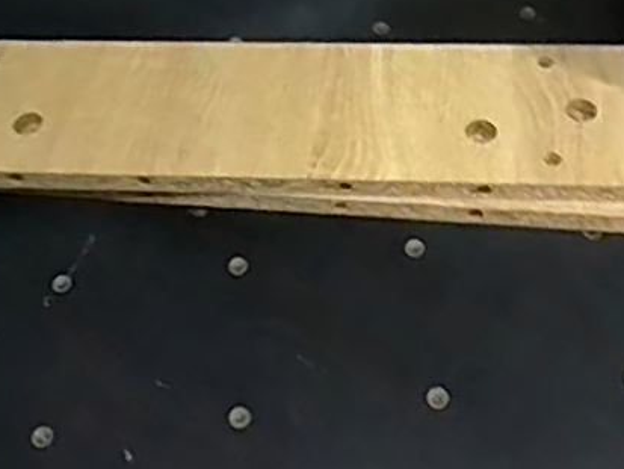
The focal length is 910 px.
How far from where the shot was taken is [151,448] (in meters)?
0.373

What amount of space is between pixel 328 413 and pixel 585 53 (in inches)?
8.59

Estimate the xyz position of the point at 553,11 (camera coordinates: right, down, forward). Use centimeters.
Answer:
(16.8, -15.5, 62.4)

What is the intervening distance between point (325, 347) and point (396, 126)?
11.0cm

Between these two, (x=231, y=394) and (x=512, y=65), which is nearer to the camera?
(x=231, y=394)

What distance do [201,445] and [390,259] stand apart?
11.7 centimetres

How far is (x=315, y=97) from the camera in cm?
43.8

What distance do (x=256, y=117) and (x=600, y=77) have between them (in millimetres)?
167

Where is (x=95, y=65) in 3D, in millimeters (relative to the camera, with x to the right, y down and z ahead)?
(-108, -85, 457)

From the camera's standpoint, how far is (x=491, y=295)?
1.311 feet

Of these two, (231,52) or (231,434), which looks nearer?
(231,434)

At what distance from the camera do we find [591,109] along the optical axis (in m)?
0.423

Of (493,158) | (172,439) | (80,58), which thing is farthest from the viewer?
(80,58)

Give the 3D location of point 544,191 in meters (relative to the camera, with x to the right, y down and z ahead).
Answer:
(0.105, -0.019, 0.405)

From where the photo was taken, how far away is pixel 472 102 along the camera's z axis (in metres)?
0.431

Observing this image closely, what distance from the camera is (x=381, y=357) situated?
0.384 metres

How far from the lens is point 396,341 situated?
388 millimetres

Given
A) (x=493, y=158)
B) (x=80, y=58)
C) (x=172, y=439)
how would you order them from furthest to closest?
(x=80, y=58), (x=493, y=158), (x=172, y=439)

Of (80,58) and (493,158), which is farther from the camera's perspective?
(80,58)

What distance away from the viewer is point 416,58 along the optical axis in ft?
1.476

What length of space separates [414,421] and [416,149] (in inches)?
4.93

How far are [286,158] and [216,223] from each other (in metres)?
0.048

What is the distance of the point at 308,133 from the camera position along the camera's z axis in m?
0.426
